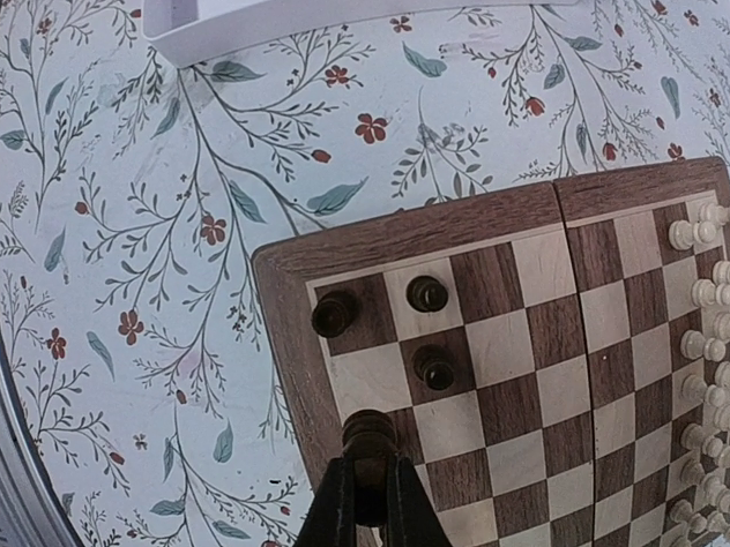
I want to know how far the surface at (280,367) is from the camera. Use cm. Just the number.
16.7
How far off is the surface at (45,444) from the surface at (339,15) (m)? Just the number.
0.329
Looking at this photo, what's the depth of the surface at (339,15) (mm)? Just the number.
181
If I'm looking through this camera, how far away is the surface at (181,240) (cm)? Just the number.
19.1
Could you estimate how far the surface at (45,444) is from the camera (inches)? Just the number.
7.5
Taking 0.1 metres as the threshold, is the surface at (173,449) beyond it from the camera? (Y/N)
Y
